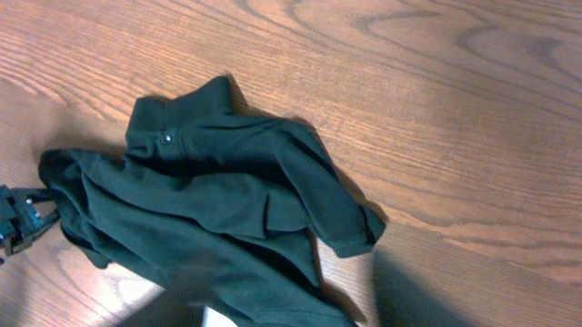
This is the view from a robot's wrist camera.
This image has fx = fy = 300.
Input: distance from camera to pixel (331, 22), in m? Number only.
Output: 0.418
Input: depth of pixel (308, 260)
In m, please. Number only.
Output: 0.373
Input: How far is pixel (412, 207) from me, looking through this camera, in m? Number only.
Output: 0.377
Input: In this picture, how far from the camera is pixel (197, 183), in m? Number only.
Output: 0.377
Input: In this image, is pixel (221, 175) over 0.2 metres away from the camera? True or false?
Output: True
Input: what is distance of pixel (474, 39) to the camera
In m, please. Number only.
Output: 0.386
Input: Estimate depth: pixel (271, 86). In m, please. Number only.
Output: 0.421
